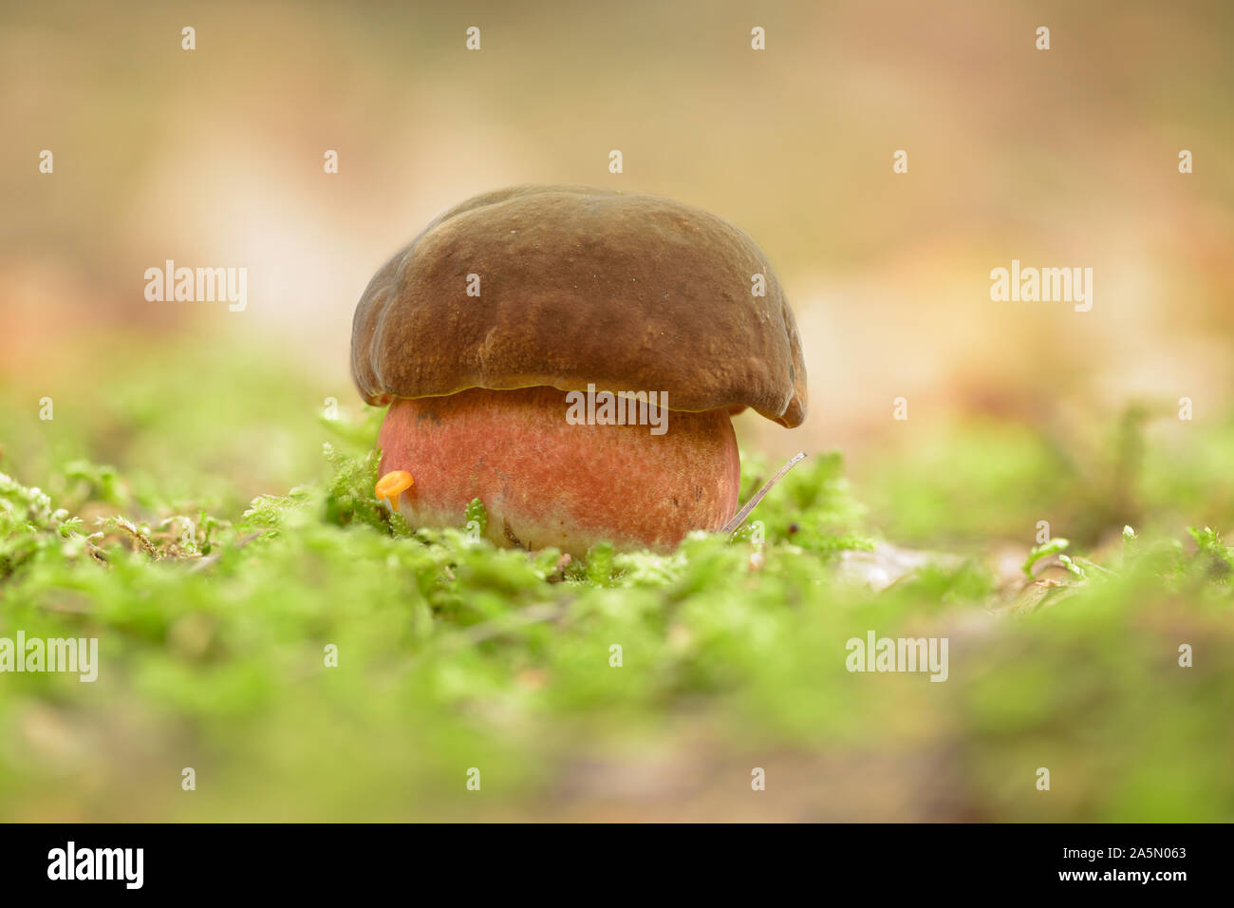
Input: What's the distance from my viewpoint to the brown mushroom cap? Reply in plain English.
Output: Looks like 15.1 cm.
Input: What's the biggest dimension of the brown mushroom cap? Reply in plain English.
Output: That's around 6.5 cm.
